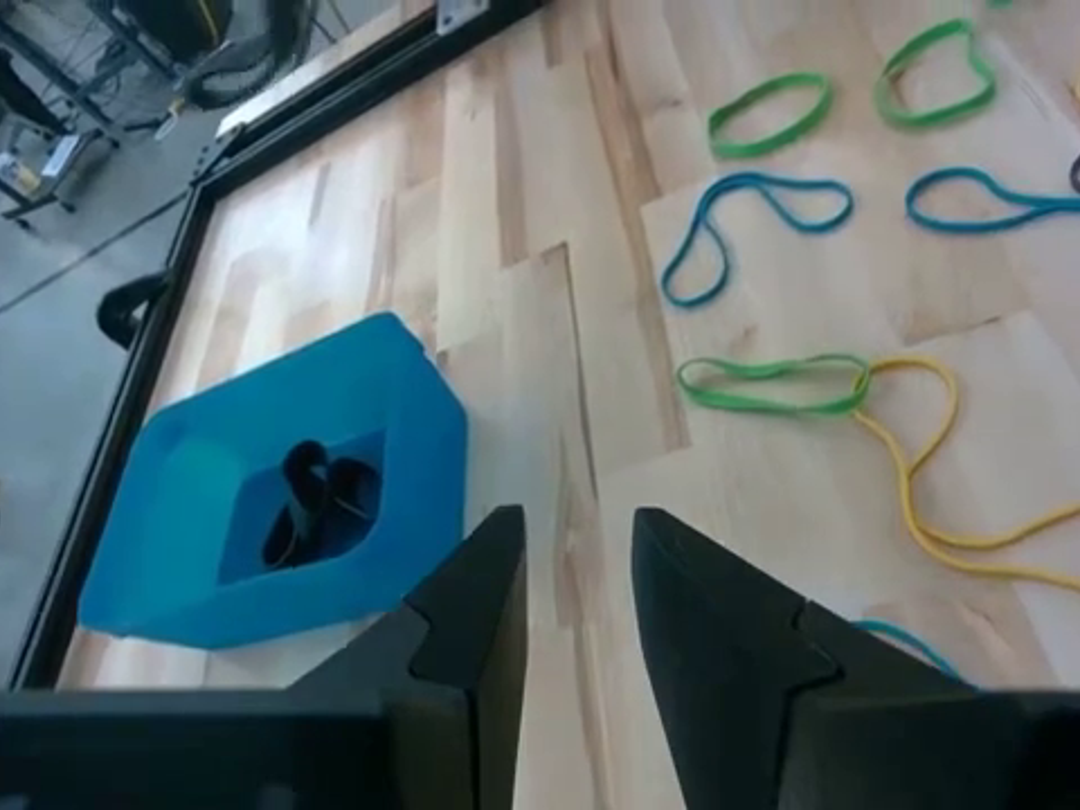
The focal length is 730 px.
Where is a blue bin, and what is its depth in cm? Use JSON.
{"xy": [205, 572], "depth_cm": 40.9}
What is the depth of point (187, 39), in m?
3.62
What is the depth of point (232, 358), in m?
0.54
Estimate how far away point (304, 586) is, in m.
0.30
